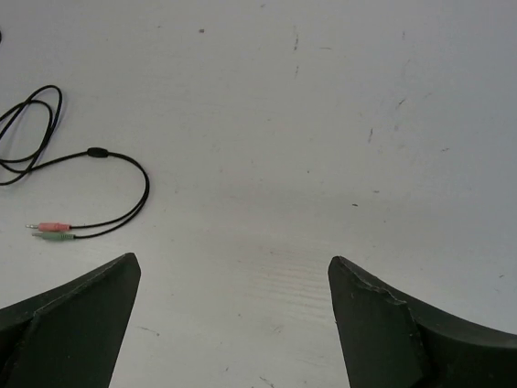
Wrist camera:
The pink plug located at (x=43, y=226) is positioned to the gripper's left.
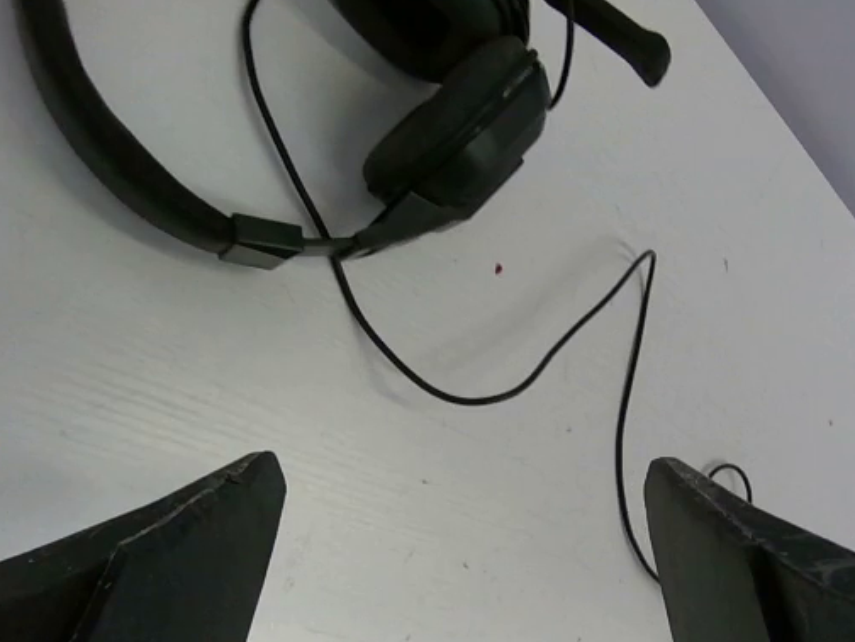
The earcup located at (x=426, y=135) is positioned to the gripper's left.
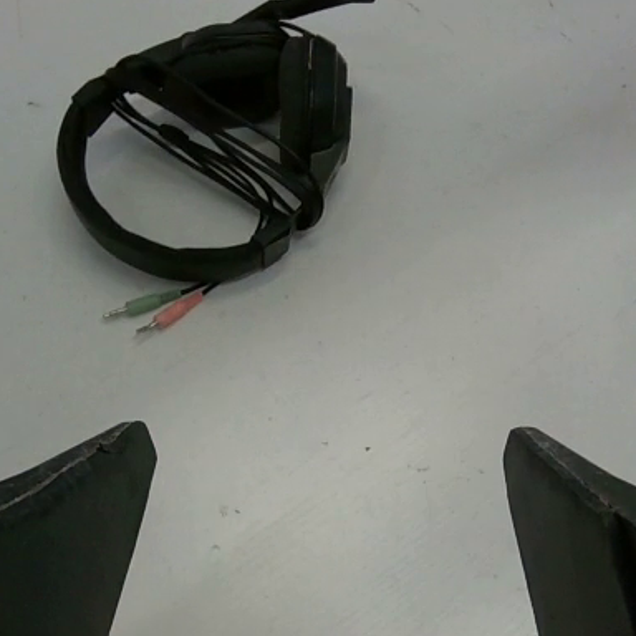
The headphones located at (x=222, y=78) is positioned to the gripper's left.
